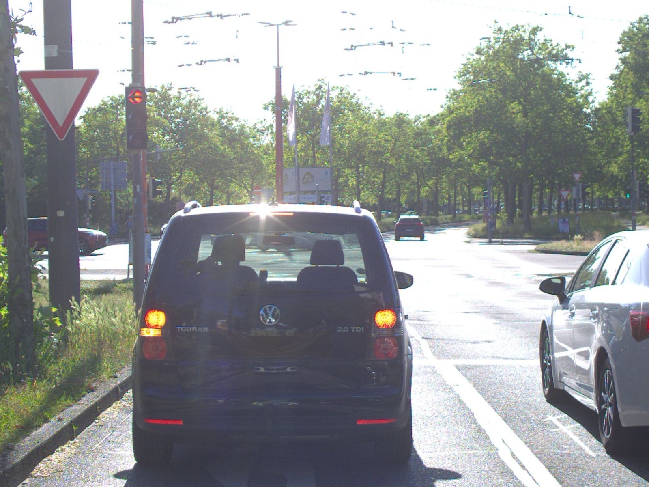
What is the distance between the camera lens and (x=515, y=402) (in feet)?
38.6

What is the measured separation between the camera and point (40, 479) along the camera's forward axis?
8.13m

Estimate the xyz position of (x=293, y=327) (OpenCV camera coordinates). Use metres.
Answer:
(-0.18, 0.48, 7.97)

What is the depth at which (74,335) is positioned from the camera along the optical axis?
13.0 metres

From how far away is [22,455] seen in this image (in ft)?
27.3

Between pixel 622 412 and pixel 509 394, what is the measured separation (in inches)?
131

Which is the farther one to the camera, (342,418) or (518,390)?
(518,390)

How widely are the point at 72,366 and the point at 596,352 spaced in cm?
514

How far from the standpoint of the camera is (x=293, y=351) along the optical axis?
801 cm

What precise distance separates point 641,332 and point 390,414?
1.71 m

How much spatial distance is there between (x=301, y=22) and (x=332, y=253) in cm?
7272

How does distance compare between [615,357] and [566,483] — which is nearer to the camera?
[566,483]

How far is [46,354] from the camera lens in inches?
483

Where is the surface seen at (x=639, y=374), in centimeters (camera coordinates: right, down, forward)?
(194, 80, 859)

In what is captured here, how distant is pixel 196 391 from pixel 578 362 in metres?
3.74

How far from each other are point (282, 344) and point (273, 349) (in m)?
0.06

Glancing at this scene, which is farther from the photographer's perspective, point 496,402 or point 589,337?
point 496,402

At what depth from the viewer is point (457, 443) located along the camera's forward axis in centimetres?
963

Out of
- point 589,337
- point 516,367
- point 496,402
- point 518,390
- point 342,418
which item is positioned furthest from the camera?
point 516,367

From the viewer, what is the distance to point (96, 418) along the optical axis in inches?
398

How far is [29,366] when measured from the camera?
39.0 ft

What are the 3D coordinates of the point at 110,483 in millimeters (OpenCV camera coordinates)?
(-1274, 1418, 8270)

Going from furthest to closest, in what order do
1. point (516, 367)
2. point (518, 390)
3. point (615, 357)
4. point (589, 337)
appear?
point (516, 367)
point (518, 390)
point (589, 337)
point (615, 357)
